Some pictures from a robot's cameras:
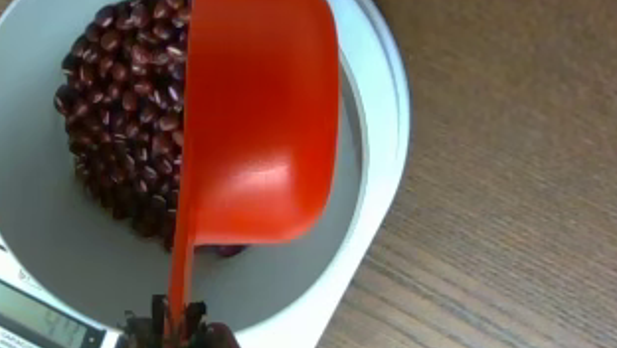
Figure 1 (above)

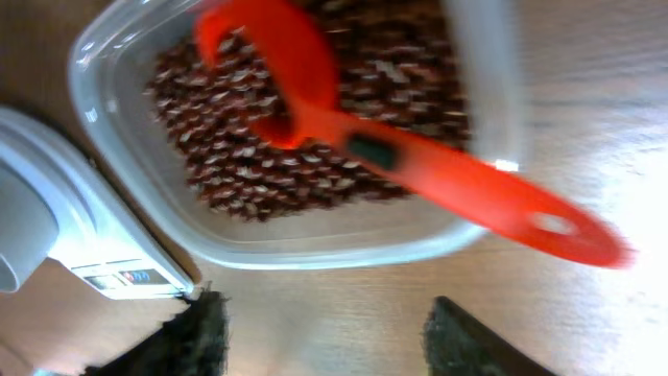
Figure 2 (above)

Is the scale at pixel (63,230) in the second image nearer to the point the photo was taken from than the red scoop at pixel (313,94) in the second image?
No
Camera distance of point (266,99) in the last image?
Estimated at 5.7 inches.
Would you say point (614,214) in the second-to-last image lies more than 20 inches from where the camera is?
No
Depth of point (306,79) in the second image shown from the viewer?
It's 4.9 inches away.
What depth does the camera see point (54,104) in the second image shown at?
Approximately 10.2 inches.
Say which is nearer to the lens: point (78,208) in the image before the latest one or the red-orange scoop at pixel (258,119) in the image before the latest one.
Going with the red-orange scoop at pixel (258,119) in the image before the latest one.
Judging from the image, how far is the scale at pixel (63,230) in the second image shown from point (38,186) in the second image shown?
roughly 1.7 inches
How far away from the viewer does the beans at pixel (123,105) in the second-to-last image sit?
The camera is 8.3 inches from the beans at pixel (123,105) in the second-to-last image.
